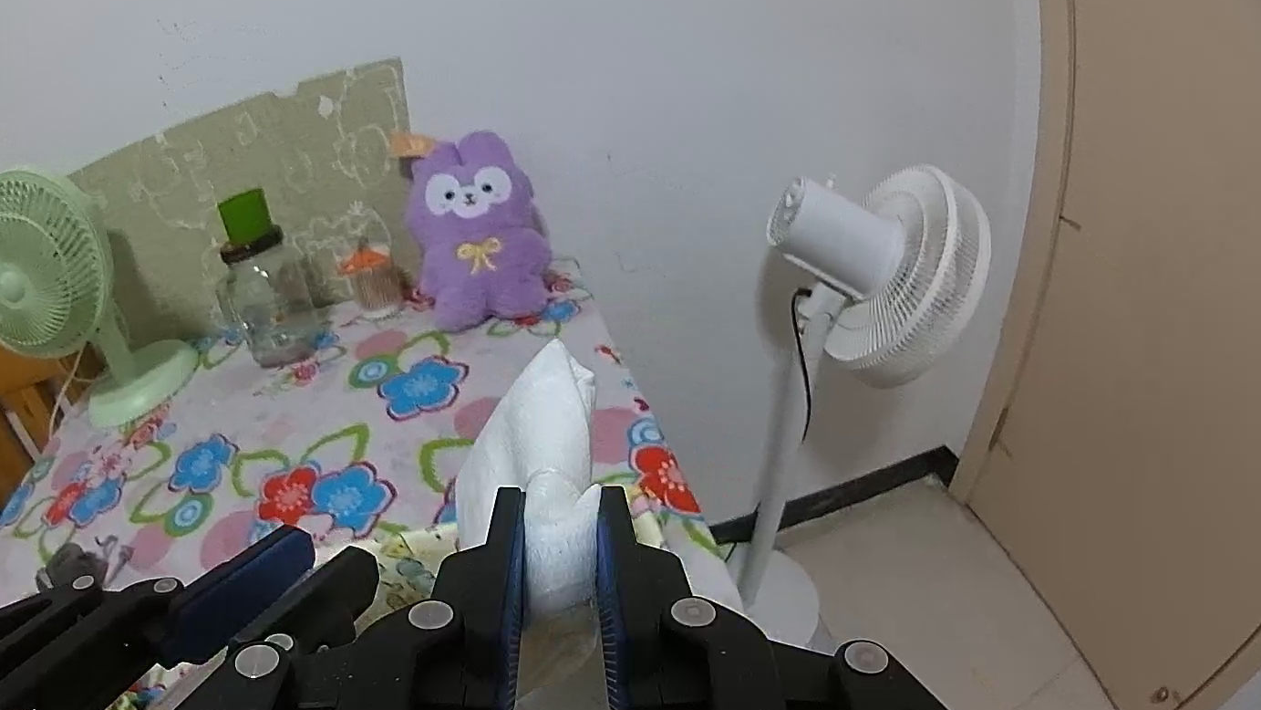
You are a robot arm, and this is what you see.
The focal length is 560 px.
For the green lid near 244,214 to get to the white floor fan near 898,267, it must be dragged across the image to the right.
Which way the white floor fan near 898,267 moves to reach the purple plush bunny near 472,217, left or right in the image: left.
